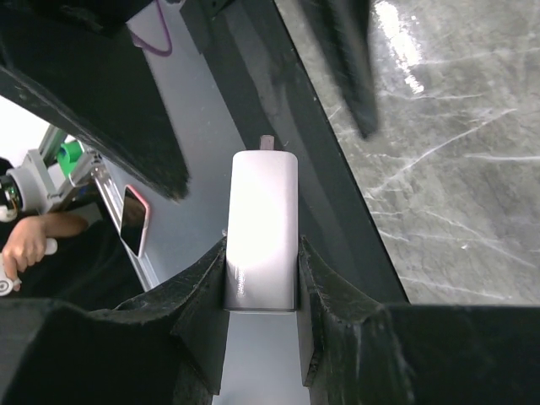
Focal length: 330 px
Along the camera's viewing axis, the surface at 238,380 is 60.2 centimetres out.
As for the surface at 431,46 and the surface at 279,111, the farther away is the surface at 279,111.
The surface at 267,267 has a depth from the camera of 11.0 centimetres.
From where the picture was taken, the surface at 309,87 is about 35.1 centimetres away.
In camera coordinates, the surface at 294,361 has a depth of 48.7 centimetres.
